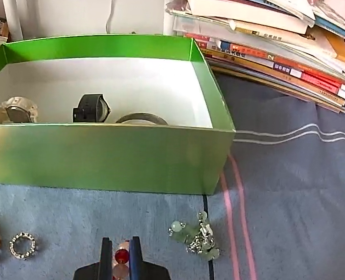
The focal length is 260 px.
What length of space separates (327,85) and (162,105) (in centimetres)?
28.2

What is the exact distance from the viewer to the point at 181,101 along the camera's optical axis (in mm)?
337

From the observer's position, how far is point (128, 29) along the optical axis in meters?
0.570

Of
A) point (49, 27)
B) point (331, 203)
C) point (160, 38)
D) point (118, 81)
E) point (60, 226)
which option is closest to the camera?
point (60, 226)

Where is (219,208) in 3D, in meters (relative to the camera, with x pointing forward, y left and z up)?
(0.215, -0.042, -0.057)

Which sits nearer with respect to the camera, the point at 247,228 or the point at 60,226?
the point at 60,226

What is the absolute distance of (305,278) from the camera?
0.566ft

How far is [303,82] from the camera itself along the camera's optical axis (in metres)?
0.377

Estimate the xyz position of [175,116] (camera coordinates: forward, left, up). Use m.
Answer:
(0.310, -0.004, 0.028)

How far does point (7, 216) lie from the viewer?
0.592 feet

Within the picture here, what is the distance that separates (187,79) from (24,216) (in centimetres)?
27.6

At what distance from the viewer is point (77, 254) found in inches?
6.60

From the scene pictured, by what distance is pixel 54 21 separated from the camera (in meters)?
0.535

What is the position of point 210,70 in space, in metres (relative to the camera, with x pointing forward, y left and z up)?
(0.254, -0.040, 0.070)

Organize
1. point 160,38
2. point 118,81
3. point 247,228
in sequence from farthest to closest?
point 118,81
point 160,38
point 247,228

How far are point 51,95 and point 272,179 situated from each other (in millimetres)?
291

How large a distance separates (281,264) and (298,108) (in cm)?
24.2

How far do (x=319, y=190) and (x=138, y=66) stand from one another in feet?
0.909

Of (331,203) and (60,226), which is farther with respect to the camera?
(331,203)

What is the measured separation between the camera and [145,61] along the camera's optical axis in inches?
13.61

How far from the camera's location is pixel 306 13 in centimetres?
24.9

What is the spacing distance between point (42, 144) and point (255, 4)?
1.031 ft

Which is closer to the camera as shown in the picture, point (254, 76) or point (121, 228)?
point (121, 228)
